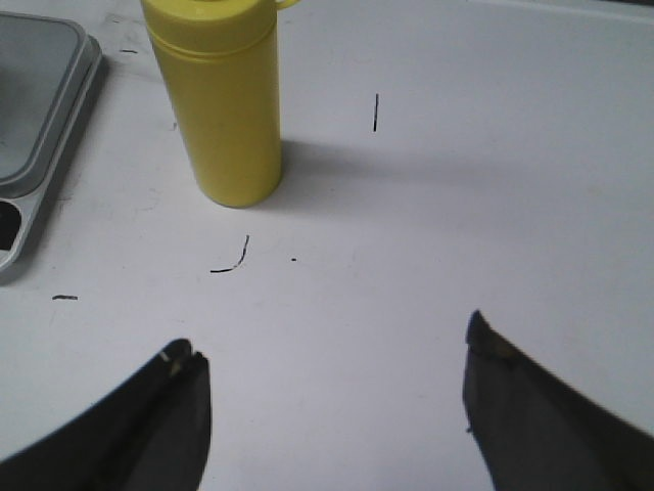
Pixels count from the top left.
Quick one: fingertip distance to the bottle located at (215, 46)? The gap is 17.0cm.
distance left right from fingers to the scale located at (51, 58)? 19.9cm left, more or less.
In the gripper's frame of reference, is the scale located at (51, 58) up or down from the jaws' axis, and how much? Around 6.1cm up, I think.
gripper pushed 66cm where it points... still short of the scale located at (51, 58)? No
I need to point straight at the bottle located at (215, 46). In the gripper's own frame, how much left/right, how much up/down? The gripper should go 5.3cm left and 7.0cm up.
